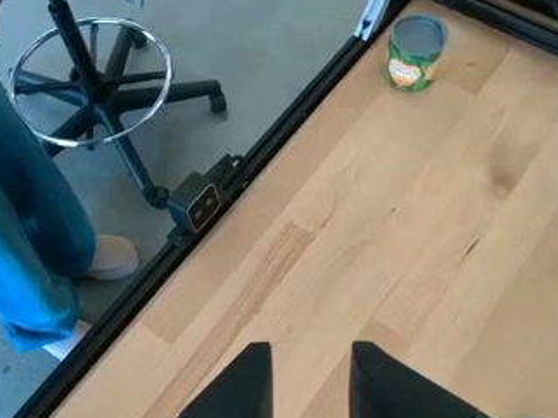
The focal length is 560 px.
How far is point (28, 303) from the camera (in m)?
1.080
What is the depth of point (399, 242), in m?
0.582
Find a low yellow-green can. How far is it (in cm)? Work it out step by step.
Position in the image: (417, 35)
Edges: (410, 89), (421, 16)
Span in the image = √((421 - 410)² + (89 - 16)²) = 74 px
Physical span ≈ 8.1 cm
Distance from the camera = focal length × physical span / span in the image = 560 × 8.1 / 74 = 61.3 cm
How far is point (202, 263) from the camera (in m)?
0.589
